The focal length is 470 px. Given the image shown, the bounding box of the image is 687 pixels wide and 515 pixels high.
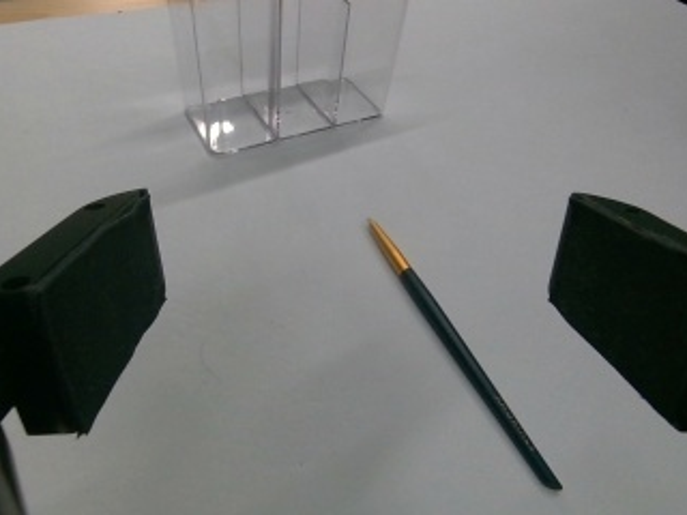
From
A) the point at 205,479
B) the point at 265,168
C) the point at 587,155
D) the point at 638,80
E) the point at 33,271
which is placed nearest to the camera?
the point at 33,271

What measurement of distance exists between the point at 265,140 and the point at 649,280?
24.5 cm

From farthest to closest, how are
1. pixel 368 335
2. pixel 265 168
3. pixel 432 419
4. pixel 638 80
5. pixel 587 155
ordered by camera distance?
pixel 638 80 → pixel 587 155 → pixel 265 168 → pixel 368 335 → pixel 432 419

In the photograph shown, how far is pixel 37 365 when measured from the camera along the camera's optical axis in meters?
0.065

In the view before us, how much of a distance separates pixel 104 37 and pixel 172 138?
0.146 meters

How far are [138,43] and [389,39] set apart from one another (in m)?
0.206

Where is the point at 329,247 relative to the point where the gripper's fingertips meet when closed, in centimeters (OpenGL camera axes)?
(-0.9, 0.0, -13.5)

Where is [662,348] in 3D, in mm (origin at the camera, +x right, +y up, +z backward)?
(51, -14, -75)

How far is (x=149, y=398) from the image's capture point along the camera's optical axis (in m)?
0.179

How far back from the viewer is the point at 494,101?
0.357 meters

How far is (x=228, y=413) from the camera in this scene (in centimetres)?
18.0

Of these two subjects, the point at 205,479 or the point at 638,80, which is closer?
the point at 205,479

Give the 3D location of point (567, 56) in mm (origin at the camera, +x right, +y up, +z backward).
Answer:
(203, 182, -425)

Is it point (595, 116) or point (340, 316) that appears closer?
point (340, 316)

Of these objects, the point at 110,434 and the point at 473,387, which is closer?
the point at 110,434

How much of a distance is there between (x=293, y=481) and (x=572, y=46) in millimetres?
454

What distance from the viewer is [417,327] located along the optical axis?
21.7cm

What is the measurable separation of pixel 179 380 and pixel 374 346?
8.3cm

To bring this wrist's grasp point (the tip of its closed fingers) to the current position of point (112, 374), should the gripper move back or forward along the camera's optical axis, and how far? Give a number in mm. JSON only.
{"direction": "back", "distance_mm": 31}

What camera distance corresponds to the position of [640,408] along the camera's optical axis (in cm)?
20.2

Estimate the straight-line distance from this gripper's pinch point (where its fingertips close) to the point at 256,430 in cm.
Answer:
10.5

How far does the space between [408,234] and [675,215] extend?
0.174 metres

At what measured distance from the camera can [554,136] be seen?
1.099 feet

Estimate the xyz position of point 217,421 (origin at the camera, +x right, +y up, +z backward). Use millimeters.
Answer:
(-48, -63, -177)

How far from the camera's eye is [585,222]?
8.9 centimetres

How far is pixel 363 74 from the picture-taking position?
0.951 feet

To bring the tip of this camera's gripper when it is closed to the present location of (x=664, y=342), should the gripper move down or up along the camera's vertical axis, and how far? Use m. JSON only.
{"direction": "down", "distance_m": 0.018}
